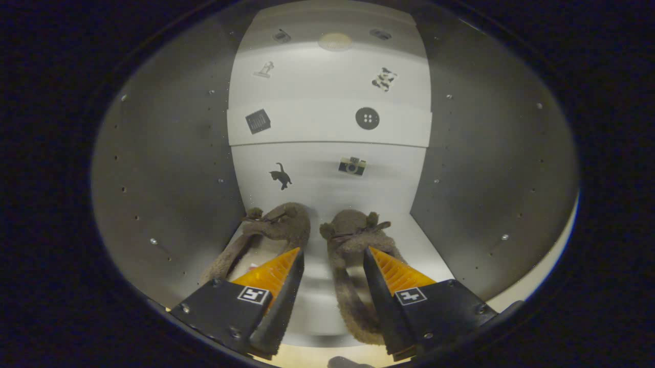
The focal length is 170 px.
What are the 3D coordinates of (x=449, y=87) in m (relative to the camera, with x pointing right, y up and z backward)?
(0.175, 0.169, -0.150)

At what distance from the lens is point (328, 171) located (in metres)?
0.254

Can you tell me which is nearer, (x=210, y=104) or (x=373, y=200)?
(x=210, y=104)

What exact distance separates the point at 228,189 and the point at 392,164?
0.901 ft

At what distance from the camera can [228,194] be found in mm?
239

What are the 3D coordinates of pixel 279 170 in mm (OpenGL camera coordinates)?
(-85, 28, -253)

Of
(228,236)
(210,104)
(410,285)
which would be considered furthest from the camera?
(228,236)

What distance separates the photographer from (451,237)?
0.177 meters

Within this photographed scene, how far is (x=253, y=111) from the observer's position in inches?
8.07

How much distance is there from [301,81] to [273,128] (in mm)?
93

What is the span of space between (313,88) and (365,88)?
0.246 ft

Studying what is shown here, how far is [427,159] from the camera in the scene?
247 millimetres

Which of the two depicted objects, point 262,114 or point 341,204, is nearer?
point 262,114

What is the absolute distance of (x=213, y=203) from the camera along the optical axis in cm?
19.4

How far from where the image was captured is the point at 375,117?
218mm

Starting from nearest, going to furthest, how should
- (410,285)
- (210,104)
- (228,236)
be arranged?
1. (410,285)
2. (210,104)
3. (228,236)

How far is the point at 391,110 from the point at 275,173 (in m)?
0.214

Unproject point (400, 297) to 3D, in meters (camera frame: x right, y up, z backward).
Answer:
(0.037, -0.069, -0.062)

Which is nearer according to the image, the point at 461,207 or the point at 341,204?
the point at 461,207

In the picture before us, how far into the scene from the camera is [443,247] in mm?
191

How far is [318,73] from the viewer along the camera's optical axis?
0.185 m

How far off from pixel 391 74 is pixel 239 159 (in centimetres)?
29.5

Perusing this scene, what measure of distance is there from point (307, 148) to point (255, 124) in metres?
0.094
